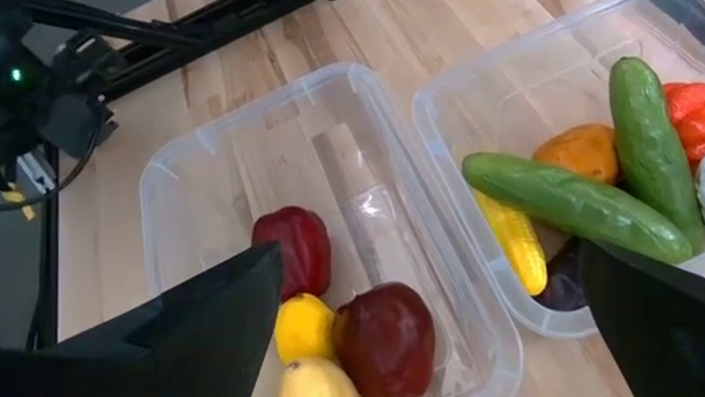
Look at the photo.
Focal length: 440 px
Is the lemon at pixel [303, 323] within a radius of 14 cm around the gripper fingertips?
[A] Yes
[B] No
[B] No

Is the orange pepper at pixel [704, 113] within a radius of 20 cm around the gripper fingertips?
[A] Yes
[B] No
[B] No

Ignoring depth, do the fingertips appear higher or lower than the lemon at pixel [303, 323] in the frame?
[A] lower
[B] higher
[B] higher

